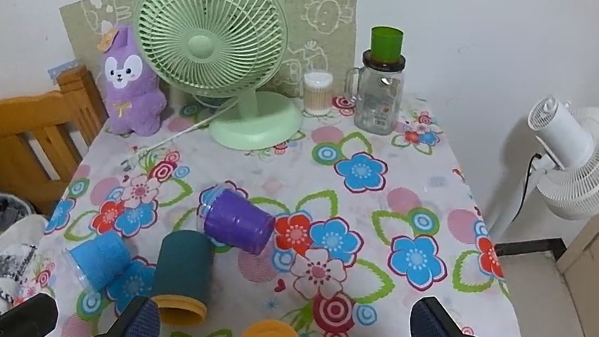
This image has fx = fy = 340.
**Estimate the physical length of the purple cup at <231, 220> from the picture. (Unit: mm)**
~90 mm.

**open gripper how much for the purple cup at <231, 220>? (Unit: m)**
~0.062 m.

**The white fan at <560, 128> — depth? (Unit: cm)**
~50.1 cm.

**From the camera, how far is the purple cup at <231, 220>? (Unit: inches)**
~15.8 in.

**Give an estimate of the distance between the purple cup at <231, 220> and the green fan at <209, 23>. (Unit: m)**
~0.248 m.

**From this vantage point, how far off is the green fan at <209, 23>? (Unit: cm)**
~36.4 cm.

